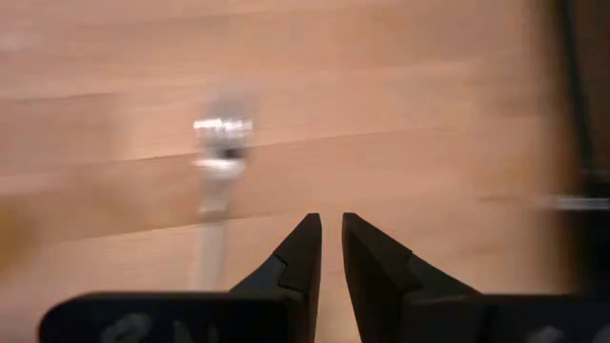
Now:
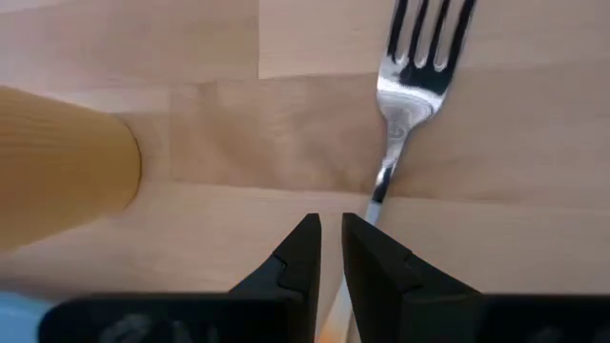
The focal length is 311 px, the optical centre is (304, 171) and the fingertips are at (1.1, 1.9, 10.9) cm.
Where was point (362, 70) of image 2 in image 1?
[189, 151]
